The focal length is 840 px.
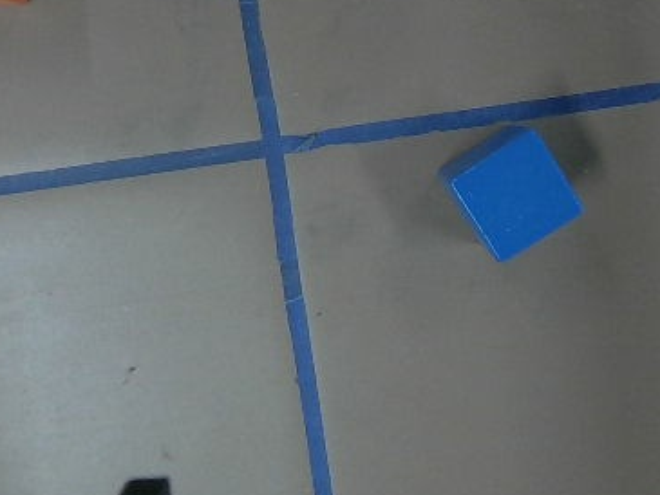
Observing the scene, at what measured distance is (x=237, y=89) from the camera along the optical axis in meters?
0.442

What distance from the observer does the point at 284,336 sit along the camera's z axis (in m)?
0.466

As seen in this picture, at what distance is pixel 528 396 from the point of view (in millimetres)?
474

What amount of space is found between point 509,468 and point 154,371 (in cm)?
20.5

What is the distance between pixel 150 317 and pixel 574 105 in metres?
0.256

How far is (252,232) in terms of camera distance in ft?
1.494

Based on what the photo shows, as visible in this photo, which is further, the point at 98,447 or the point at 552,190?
the point at 98,447

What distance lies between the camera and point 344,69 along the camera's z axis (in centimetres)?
44.0

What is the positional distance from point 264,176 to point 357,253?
0.065 meters

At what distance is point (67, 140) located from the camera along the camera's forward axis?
0.446 meters

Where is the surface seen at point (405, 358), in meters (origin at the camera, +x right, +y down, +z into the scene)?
(0.042, 0.061, 0.469)

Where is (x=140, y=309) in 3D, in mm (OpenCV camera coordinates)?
(-103, 33, 463)

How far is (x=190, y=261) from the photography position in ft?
1.503

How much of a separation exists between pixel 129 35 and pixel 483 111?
0.191m

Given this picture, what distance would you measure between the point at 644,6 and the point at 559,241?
13.4 cm

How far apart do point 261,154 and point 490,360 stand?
17.0cm

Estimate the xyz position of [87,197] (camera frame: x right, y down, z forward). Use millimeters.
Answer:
(-129, -27, 452)

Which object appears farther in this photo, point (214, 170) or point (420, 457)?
point (420, 457)

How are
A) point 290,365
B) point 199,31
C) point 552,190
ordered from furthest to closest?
point 290,365, point 199,31, point 552,190

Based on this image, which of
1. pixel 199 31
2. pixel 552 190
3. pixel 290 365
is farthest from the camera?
pixel 290 365

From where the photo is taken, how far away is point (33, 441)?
1.560 ft

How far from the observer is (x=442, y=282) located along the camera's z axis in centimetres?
46.1
